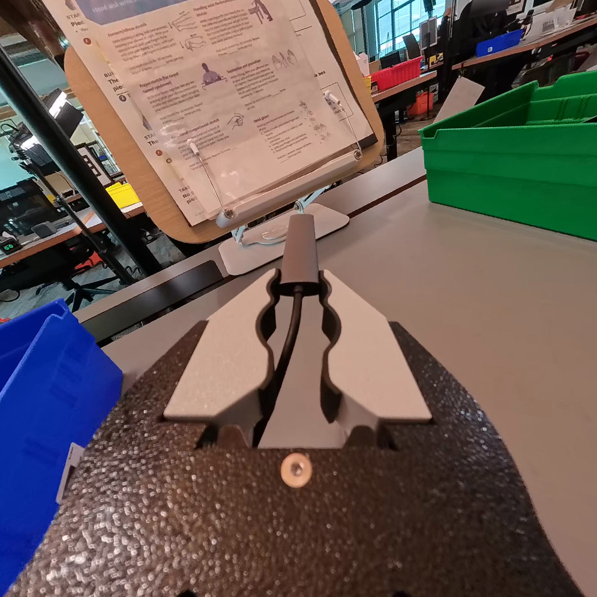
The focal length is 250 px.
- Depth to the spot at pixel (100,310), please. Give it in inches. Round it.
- ~17in
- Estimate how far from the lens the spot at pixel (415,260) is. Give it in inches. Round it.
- ~12in
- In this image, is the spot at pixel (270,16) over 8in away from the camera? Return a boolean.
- True
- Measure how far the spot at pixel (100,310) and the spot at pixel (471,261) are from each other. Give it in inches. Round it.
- ~22in
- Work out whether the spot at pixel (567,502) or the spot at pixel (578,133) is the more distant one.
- The spot at pixel (578,133)
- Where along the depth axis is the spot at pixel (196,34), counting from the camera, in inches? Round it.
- ~11in
